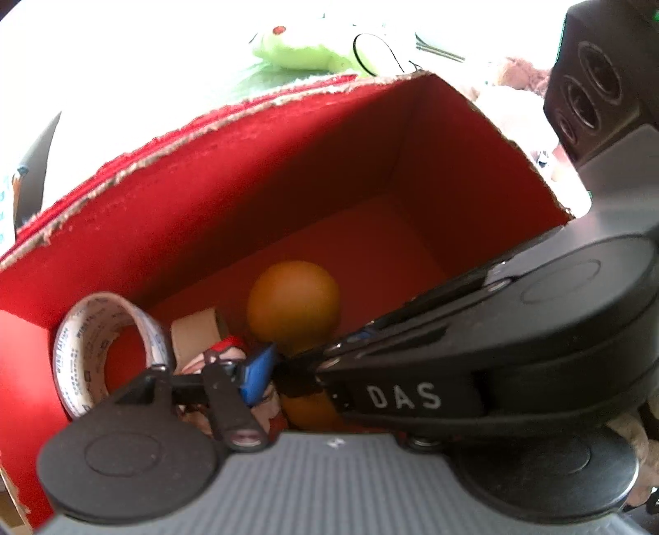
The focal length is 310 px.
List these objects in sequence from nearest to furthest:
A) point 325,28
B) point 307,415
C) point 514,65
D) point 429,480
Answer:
point 429,480
point 307,415
point 514,65
point 325,28

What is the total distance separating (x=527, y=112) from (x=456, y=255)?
0.420ft

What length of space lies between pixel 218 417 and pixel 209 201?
0.392ft

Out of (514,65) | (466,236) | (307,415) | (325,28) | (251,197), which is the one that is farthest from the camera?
(325,28)

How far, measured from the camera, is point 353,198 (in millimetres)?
246

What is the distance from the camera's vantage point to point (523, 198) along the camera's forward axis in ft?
0.469

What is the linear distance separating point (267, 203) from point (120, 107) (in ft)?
1.032

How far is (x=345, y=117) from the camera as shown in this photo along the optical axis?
153 mm

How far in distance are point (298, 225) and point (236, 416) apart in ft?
0.600

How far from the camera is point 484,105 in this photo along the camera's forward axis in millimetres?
200

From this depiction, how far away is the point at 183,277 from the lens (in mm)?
200

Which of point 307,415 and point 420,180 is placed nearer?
point 307,415

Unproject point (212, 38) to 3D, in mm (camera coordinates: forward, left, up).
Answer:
(349, 203, 375)

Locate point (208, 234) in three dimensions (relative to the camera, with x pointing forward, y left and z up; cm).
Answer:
(17.5, 8.0, 2.4)

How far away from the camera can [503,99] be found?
7.34 inches

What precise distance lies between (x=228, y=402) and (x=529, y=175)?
16.6 centimetres

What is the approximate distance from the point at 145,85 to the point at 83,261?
1.109ft

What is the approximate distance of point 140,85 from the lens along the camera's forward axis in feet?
0.979

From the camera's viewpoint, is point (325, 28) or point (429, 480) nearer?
point (429, 480)

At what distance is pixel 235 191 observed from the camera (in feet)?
0.515

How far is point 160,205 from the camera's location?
0.129m

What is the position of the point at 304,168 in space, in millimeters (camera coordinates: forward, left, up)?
(175, 21, 63)

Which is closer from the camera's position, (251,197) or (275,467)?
(275,467)
